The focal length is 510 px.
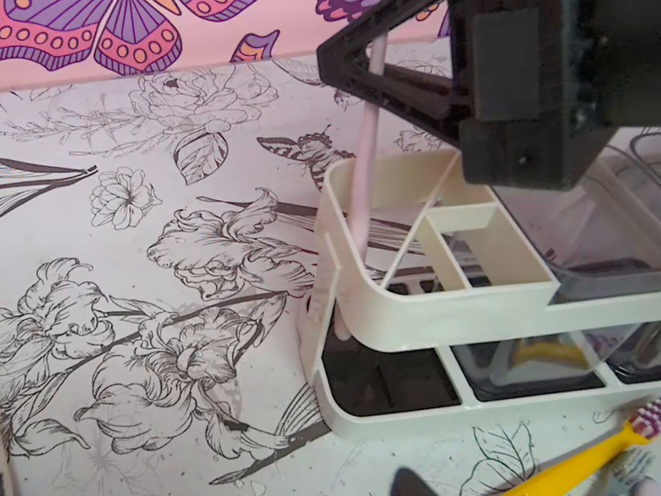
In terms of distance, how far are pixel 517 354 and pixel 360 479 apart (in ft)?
0.343

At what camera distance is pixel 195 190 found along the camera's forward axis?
389 mm

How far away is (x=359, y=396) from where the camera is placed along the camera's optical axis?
28.7 centimetres

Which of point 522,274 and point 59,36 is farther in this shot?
point 59,36

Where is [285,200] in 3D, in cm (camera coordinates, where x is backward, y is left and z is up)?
(-39.6, 3.7, 3.4)

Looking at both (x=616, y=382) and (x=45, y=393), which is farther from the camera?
(x=616, y=382)

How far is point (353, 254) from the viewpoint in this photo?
21.6cm

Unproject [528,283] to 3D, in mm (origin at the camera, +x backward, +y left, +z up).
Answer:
(-219, -69, -11)

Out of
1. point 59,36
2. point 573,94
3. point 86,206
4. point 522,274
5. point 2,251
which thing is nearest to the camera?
point 573,94

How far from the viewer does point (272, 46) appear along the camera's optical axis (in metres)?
0.555

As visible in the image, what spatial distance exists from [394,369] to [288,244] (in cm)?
11.1

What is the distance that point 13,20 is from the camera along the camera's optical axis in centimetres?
42.4

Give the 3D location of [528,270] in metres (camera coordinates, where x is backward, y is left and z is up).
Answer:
(-0.230, -0.073, -0.007)

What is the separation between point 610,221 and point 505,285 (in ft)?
0.269

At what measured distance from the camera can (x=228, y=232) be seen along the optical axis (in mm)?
365

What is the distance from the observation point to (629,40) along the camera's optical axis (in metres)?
0.152

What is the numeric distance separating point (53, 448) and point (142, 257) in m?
0.129

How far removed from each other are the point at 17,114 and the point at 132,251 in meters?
0.202

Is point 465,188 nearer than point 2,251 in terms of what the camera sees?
Yes

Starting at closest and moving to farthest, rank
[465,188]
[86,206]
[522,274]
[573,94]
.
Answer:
[573,94], [522,274], [465,188], [86,206]

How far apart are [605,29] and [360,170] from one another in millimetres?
101

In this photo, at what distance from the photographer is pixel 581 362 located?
32.1 cm

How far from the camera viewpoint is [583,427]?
1.062 ft
